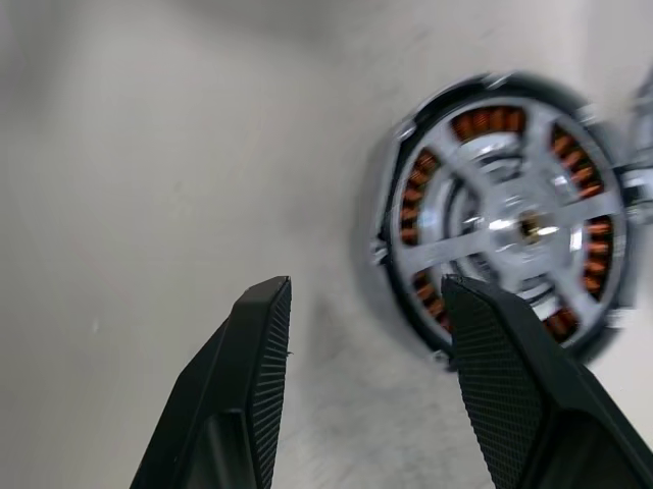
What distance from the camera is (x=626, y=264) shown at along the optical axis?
13.0cm

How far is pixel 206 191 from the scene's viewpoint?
0.405 ft

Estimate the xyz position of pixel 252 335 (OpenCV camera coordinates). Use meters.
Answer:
(-0.013, 0.016, 0.071)

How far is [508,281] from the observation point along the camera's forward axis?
12.5 centimetres

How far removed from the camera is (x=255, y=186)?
0.418 ft

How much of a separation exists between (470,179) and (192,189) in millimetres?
85

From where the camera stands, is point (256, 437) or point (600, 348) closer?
point (256, 437)

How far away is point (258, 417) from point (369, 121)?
4.20 inches

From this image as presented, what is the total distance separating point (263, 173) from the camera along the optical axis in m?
0.128

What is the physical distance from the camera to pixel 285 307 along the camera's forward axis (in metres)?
0.103

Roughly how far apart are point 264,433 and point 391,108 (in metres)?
0.115

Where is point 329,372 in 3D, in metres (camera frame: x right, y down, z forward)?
(0.001, 0.040, 0.131)

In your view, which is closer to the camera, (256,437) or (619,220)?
(256,437)

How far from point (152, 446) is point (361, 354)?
0.086 m

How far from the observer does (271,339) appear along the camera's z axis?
0.075 meters

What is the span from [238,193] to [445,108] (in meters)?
0.069

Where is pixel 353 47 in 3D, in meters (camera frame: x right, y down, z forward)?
(0.010, -0.070, 0.139)

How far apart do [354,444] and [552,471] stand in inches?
3.19

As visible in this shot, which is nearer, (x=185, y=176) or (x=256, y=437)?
(x=256, y=437)

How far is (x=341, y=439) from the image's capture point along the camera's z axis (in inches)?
5.15

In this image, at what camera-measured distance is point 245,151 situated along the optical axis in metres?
0.127
